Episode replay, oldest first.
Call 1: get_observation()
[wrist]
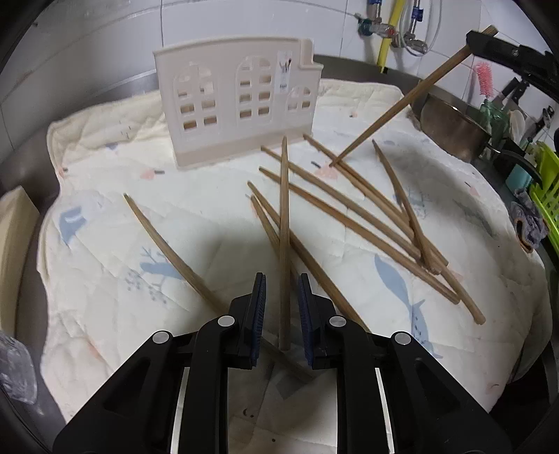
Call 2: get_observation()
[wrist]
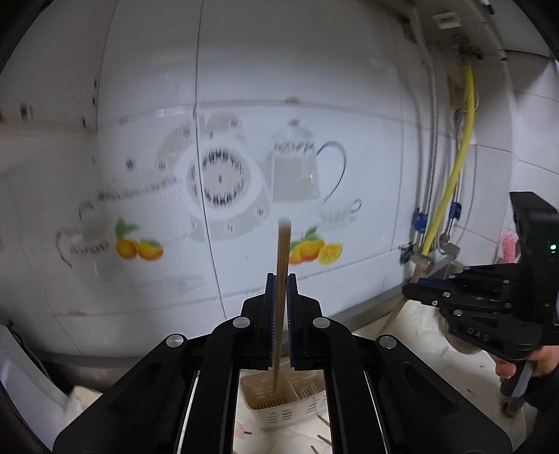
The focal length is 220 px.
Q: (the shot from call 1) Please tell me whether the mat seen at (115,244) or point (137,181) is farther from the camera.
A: The more distant is point (137,181).
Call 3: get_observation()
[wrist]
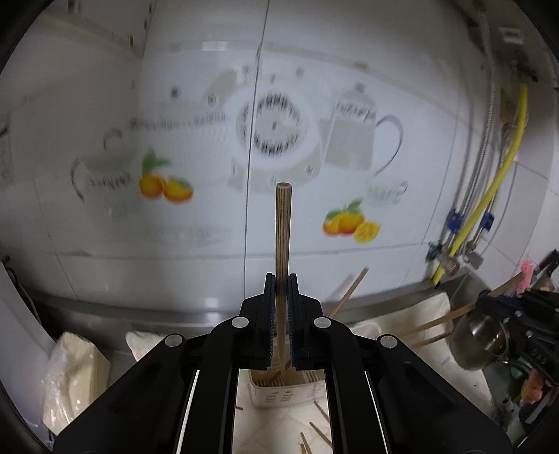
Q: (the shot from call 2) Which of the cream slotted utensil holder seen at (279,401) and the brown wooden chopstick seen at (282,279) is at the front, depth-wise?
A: The nearer one is the brown wooden chopstick.
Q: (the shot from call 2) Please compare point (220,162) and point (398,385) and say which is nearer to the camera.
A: I'd say point (398,385).
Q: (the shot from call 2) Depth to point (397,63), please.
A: I'd say 10.4 in.
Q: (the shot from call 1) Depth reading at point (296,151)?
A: Approximately 10.2 in.
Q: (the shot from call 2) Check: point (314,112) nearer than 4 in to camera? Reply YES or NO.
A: NO
